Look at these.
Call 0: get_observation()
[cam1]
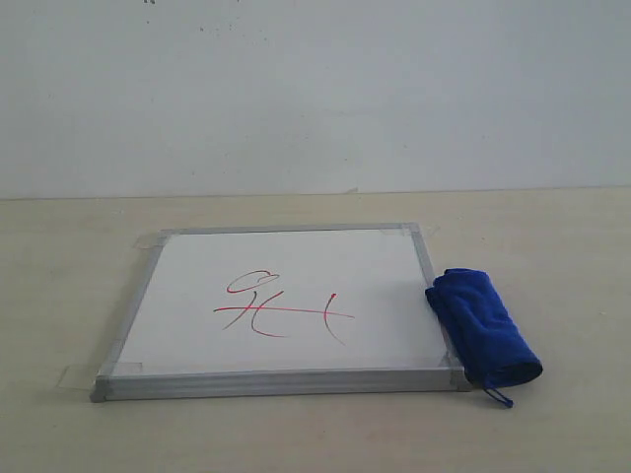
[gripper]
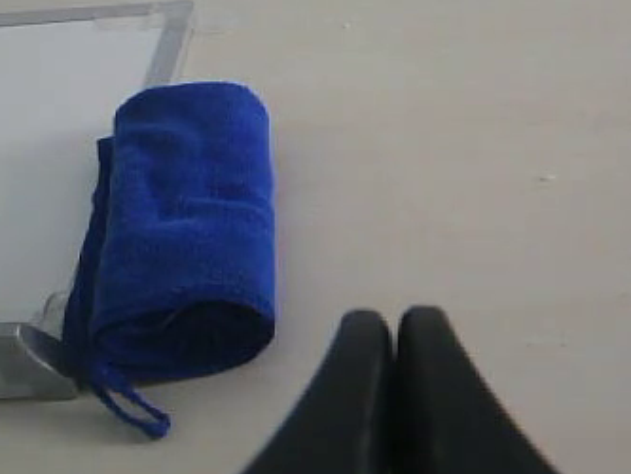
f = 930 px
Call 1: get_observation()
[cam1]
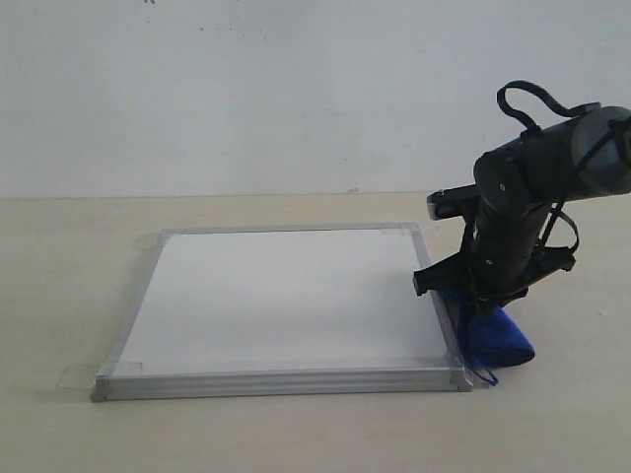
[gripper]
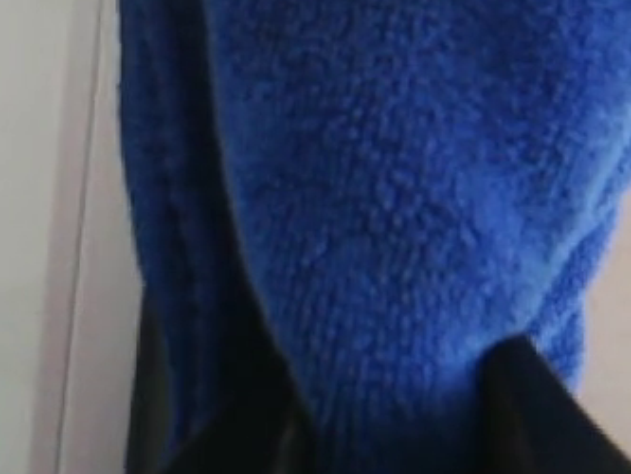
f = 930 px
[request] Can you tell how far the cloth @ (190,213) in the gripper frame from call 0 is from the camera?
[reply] 383 mm
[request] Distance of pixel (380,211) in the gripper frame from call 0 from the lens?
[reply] 423 mm
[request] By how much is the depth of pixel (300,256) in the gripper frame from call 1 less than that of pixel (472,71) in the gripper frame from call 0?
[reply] 411 mm
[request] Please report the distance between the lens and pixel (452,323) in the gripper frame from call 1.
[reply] 90 mm
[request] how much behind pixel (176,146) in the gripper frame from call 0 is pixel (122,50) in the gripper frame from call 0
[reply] 148 mm
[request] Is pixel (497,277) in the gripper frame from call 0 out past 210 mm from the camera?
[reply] yes
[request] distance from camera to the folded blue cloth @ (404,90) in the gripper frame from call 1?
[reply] 86 mm
